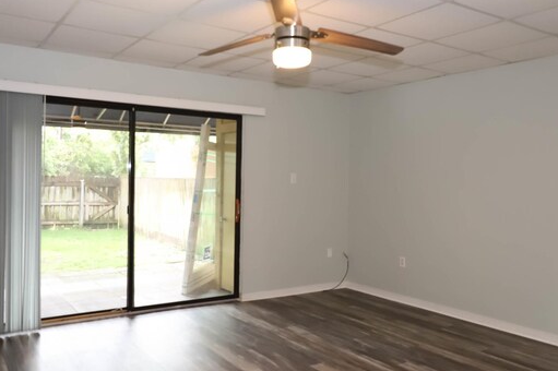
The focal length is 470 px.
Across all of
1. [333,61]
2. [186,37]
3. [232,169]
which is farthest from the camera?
[232,169]

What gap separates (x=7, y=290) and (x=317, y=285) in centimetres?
347

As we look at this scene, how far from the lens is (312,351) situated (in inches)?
150

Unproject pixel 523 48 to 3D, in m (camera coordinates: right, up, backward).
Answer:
(2.03, 1.14, -4.03)

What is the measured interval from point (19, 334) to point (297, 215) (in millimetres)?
3209

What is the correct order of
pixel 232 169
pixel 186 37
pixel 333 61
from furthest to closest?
pixel 232 169 > pixel 333 61 > pixel 186 37

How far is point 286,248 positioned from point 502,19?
3.35 meters

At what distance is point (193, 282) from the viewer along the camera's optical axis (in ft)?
16.9

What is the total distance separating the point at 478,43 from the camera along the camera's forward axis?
12.7 ft

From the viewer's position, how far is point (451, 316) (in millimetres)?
4925

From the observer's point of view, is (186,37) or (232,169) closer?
(186,37)

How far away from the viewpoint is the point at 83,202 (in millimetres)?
4442

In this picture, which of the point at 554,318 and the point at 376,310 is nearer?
the point at 554,318

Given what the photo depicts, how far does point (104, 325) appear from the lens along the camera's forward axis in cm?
421

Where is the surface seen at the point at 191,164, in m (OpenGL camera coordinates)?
(-0.97, 0.24, -5.14)

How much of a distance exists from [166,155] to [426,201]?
2.89 metres

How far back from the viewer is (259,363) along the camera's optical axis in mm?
3512

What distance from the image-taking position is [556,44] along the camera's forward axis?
154 inches

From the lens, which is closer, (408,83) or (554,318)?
(554,318)

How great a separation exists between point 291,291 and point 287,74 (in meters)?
2.55

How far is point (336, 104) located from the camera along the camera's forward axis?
6.09 meters

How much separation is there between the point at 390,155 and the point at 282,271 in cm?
189

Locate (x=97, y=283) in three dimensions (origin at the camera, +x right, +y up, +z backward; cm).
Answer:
(-190, -102, -482)
